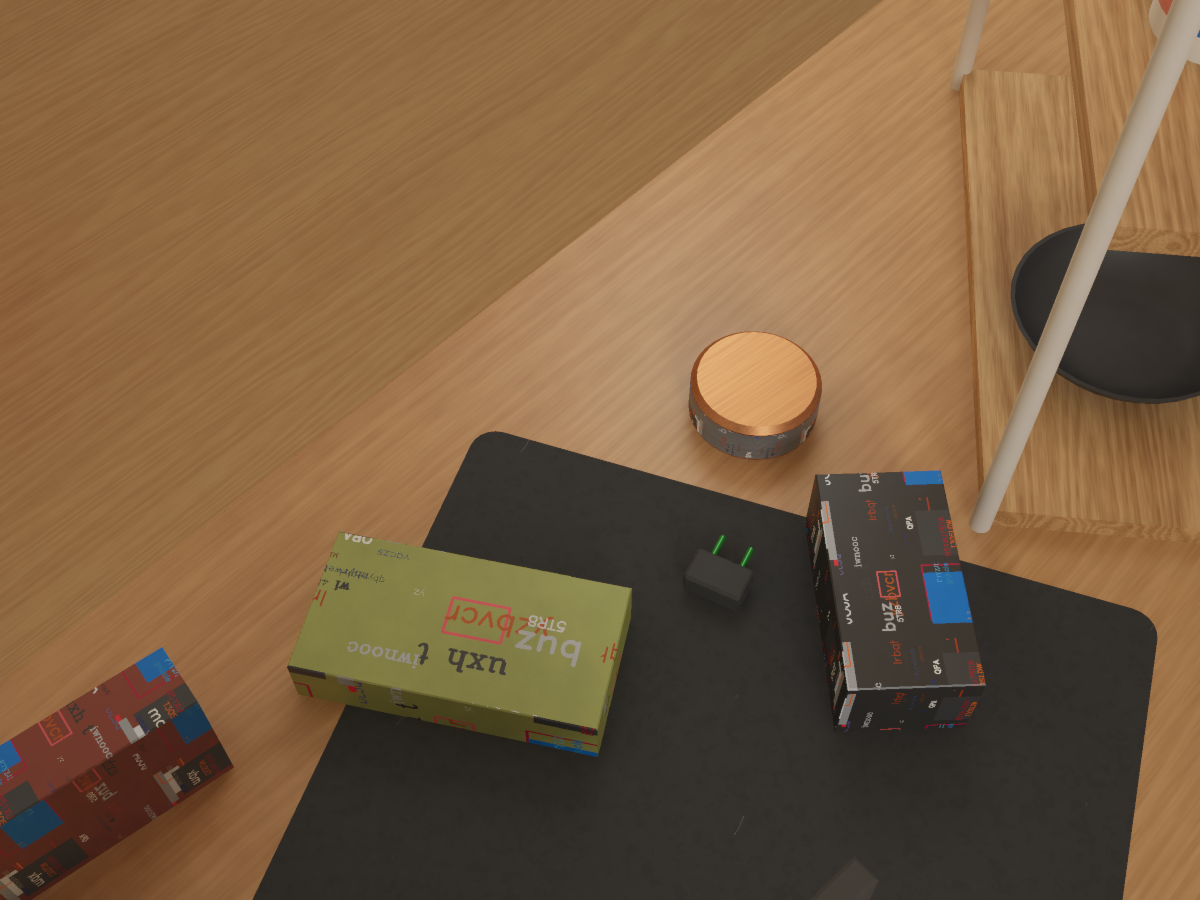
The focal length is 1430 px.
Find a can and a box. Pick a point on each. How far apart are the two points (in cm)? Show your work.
Can: pixel (754, 395), depth: about 91.2 cm
Box: pixel (891, 602), depth: about 80.2 cm
Offset across the image: about 13.7 cm
Depth offset = 91.2 - 80.2 = 11.0 cm
Distance = sqrt(offset across the image^2 + depth offset^2) = sqrt(13.7^2 + 11.0^2) = 17.6 cm
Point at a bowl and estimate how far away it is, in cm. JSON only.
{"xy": [1118, 320], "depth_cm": 96.5}
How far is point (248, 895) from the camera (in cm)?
76.6
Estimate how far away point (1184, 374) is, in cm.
93.4
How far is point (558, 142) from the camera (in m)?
2.444
